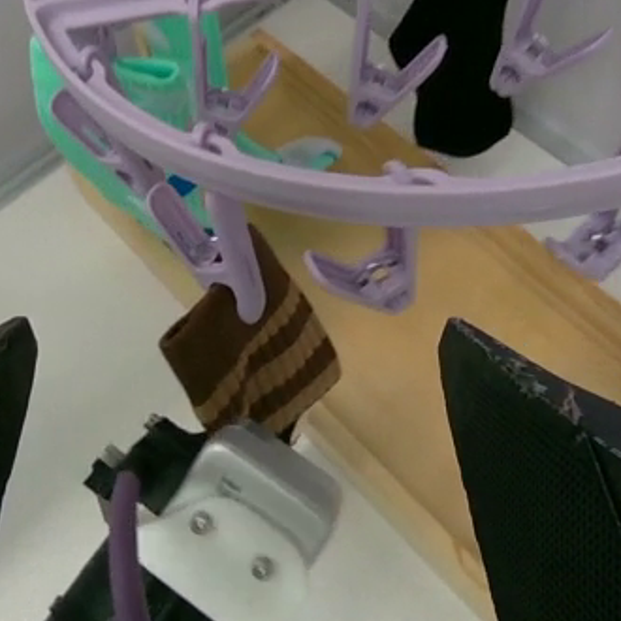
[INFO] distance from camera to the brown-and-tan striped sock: 29.3 centimetres
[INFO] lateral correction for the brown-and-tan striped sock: 0.8 centimetres to the right
